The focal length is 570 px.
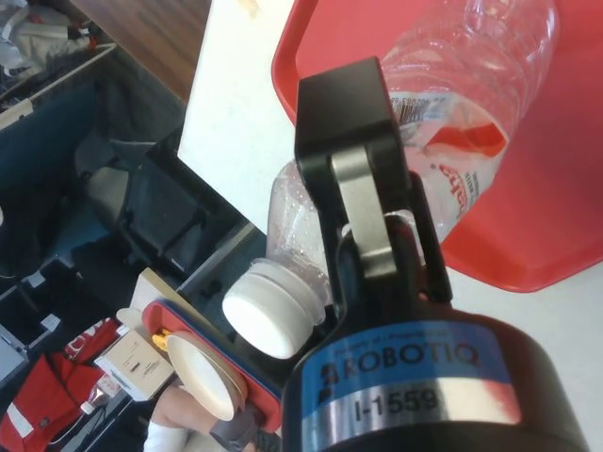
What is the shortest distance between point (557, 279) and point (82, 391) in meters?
2.69

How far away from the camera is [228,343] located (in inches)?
48.01

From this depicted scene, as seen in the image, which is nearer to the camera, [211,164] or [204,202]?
[211,164]

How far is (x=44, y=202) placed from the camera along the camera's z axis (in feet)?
6.22

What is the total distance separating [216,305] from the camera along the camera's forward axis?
10.566 ft

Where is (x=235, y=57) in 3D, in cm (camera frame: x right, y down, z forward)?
(-5.7, -14.8, 47.8)

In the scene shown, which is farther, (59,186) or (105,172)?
(105,172)

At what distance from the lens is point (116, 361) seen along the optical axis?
53.29 inches

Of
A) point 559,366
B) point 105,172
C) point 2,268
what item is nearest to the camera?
point 559,366

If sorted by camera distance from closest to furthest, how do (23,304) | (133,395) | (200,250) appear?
1. (133,395)
2. (200,250)
3. (23,304)

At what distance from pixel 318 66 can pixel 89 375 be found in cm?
265.0

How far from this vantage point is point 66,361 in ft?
9.02

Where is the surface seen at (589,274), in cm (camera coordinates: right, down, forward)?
(19.8, 2.7, 40.0)

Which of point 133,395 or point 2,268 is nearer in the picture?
point 133,395

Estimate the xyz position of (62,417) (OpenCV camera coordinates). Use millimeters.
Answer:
(-1095, 826, 2629)

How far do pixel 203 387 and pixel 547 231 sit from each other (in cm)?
109.0

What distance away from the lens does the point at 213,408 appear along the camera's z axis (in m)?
1.32

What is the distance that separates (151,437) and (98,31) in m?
1.46

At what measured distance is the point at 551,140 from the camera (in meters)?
0.35

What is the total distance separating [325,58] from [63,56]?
1.98 m

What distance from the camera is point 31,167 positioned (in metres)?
1.88

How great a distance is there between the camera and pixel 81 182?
2084 mm

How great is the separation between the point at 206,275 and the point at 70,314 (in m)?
1.93
